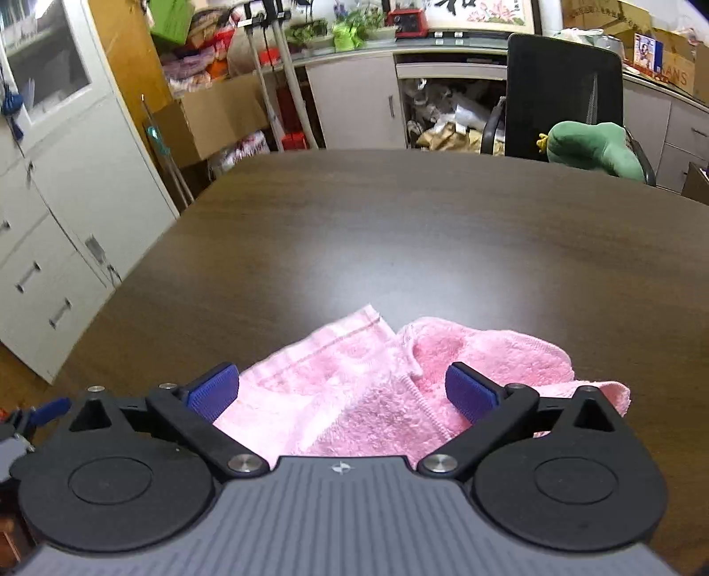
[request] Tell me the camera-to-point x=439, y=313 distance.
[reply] 264 mm
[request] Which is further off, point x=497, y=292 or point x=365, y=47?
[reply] point x=365, y=47
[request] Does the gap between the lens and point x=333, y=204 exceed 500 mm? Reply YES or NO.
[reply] NO
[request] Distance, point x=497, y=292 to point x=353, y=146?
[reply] 1425 mm
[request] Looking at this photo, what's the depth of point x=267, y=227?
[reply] 400 mm
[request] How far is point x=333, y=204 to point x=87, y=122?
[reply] 989 mm
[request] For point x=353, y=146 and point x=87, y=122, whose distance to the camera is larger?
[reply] point x=353, y=146
